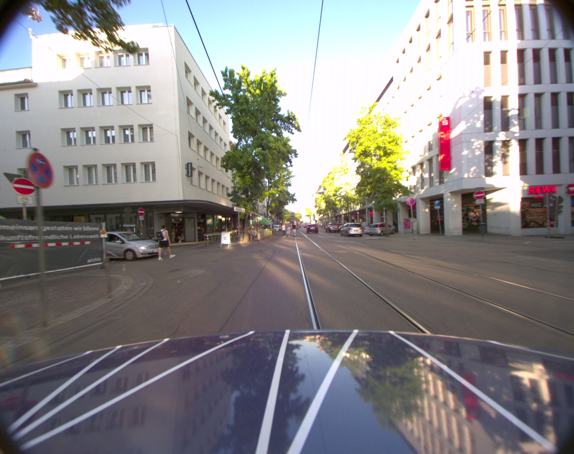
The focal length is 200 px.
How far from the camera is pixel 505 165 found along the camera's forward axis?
52.2 ft

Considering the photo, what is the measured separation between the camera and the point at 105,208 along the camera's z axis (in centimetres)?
1573

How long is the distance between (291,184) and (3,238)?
4833cm

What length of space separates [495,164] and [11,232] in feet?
88.3

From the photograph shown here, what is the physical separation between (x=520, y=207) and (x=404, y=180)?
8.72m

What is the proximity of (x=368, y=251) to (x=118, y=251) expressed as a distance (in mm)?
13374

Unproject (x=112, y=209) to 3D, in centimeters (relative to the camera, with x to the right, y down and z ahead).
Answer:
(-1471, -168, 1688)

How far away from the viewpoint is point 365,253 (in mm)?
10387

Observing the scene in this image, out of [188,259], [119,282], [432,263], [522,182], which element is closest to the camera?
[119,282]

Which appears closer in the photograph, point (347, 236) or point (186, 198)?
point (186, 198)

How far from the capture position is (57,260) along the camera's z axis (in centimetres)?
723

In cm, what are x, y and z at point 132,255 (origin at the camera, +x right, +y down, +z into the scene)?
(-805, 133, 1042)

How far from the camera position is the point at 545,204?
13.9 metres

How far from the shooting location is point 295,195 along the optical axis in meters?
52.5

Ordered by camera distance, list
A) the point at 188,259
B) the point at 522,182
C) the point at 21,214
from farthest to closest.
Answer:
the point at 21,214, the point at 522,182, the point at 188,259

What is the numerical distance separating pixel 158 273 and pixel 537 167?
2689 cm

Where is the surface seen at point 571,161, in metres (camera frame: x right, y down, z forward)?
(22.25, -5.27, 15.83)

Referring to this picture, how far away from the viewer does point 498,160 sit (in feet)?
51.5

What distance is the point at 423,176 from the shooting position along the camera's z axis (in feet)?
70.0

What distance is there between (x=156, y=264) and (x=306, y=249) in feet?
28.0

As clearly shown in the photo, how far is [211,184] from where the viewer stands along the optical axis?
2260cm

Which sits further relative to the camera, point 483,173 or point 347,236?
point 347,236

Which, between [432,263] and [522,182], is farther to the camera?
[522,182]
